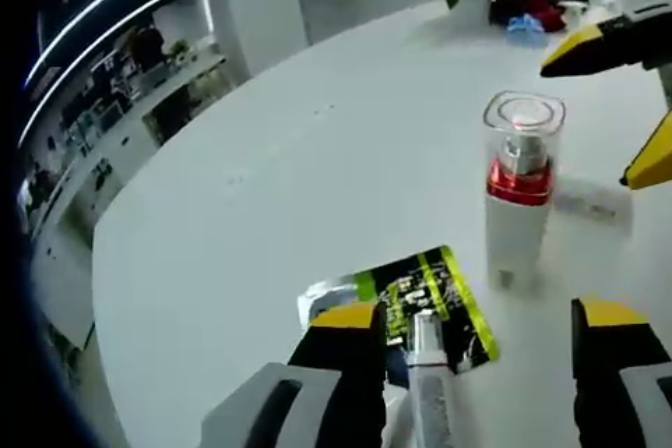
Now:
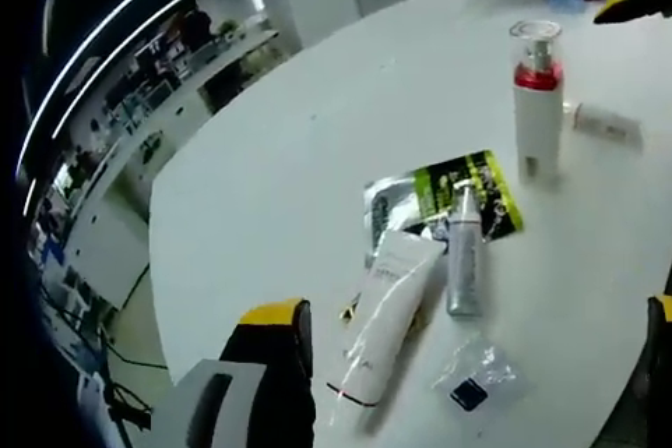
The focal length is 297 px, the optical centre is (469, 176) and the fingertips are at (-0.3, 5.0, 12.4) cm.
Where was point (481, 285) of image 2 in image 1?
[457, 430]
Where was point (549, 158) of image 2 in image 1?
[527, 268]
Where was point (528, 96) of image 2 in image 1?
[506, 209]
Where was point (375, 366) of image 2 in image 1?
out of view
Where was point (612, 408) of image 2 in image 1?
out of view
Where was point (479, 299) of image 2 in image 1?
out of view
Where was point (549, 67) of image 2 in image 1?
[537, 172]
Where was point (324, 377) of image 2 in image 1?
out of view
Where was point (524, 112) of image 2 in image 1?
[499, 225]
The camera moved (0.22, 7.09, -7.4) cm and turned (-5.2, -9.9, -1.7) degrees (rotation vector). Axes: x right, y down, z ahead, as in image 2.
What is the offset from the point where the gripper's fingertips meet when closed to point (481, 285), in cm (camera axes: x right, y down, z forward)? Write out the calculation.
Match in image 1: (457, 430)
Lens distortion: too large to triangulate
Depth: about 22.9 cm
Right of the camera: about 0.9 cm
Down from the camera: about 8.8 cm
Offset = (right, down, depth) - fingertips = (0.9, 8.8, 22.9) - (-0.3, 5.0, 12.4) = (1.2, 3.8, 10.5) cm
Would the fingertips close on that exact spot? no
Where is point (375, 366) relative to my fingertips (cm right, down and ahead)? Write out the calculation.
Match in image 1: out of view, so can't triangulate
Depth: about 18.2 cm
Right of the camera: about -7.2 cm
Down from the camera: about 14.3 cm
Offset = (right, down, depth) - fingertips = (-7.2, 14.3, 18.2) - (-0.3, 5.0, 12.4) = (-6.9, 9.3, 5.8) cm
Would the fingertips close on that exact spot? no
